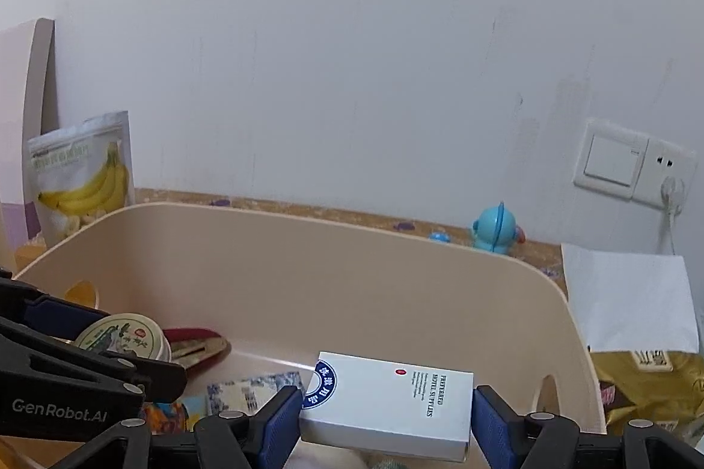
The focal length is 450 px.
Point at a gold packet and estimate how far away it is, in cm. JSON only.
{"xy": [667, 389], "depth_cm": 24.8}
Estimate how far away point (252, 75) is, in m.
0.49
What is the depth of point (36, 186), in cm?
33.4
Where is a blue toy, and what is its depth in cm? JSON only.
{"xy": [493, 232], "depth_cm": 46.2}
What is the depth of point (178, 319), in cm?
31.3
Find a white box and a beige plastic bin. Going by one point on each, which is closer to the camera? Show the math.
White box: pixel (360, 402), depth: about 12.8 cm
Beige plastic bin: pixel (290, 289), depth: about 29.0 cm
Depths: 12.8 < 29.0
Answer: white box
